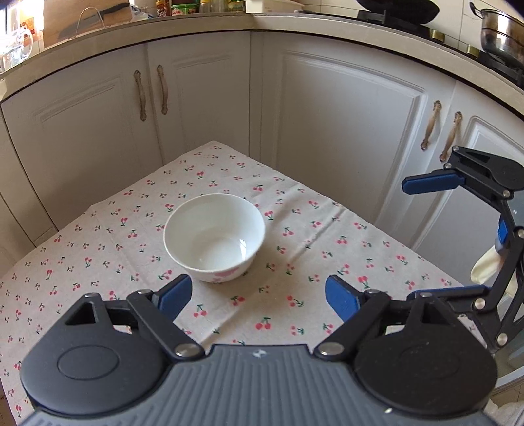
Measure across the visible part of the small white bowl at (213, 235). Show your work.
Actual size: about 10.7 cm
Opposite edges: (184, 268), (246, 200)
Size in the image = sqrt((246 - 184)^2 + (268 - 200)^2) = 92 px
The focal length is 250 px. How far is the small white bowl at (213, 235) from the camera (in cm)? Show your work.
Distance from the camera = focal length * actual size / size in the image = 250 * 10.7 / 92 = 29.1 cm
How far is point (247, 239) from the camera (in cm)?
29.8
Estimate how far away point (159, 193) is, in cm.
37.3
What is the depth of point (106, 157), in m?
0.53
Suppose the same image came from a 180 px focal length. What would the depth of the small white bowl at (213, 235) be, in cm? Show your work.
Distance from the camera = focal length * actual size / size in the image = 180 * 10.7 / 92 = 20.9 cm
